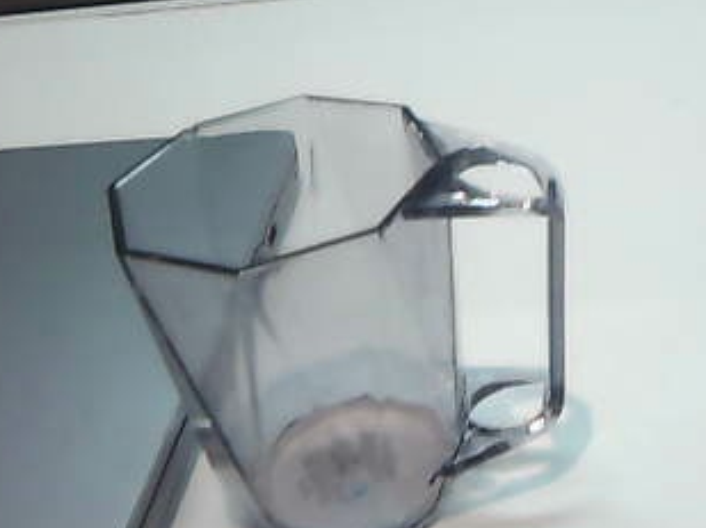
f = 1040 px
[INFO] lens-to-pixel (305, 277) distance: 231 mm
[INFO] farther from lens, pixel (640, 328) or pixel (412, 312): pixel (640, 328)
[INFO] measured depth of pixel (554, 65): 509 mm
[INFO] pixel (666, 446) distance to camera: 296 mm
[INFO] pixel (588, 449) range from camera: 301 mm
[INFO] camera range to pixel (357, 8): 619 mm
